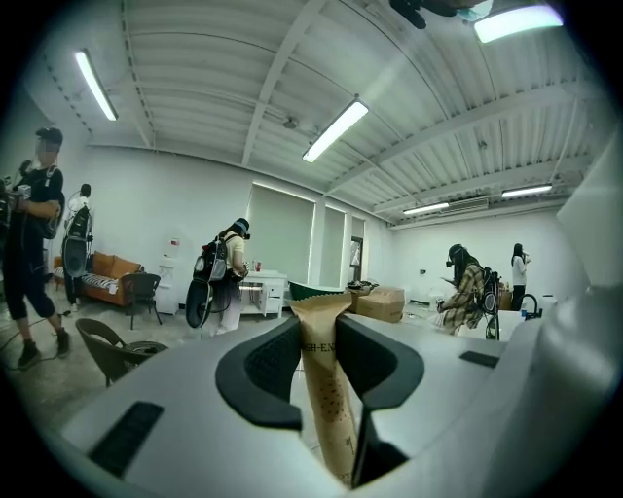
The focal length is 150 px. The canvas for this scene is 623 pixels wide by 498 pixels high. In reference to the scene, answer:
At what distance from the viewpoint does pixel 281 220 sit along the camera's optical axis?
10.297 feet

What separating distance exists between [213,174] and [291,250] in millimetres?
2208

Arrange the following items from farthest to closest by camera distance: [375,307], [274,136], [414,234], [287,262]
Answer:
[414,234]
[287,262]
[375,307]
[274,136]

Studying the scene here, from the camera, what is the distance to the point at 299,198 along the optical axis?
340.1 cm

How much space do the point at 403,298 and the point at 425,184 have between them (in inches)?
98.56

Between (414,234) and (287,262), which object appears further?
(414,234)

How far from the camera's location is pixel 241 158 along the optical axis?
7.808 ft

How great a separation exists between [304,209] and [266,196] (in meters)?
0.943

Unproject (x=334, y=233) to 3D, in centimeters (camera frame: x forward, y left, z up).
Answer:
(387.3, -56.7, 30.1)

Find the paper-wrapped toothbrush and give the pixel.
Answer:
(327, 389)

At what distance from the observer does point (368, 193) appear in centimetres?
351.3

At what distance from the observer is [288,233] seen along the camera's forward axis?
3210 millimetres

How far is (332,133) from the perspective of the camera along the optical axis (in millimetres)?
1511

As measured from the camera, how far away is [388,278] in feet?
15.477

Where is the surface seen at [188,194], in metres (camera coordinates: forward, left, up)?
(2.045, 2.181, 0.897)

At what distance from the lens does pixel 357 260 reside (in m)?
4.437

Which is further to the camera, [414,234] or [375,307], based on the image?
[414,234]

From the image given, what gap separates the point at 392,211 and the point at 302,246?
3.066 metres
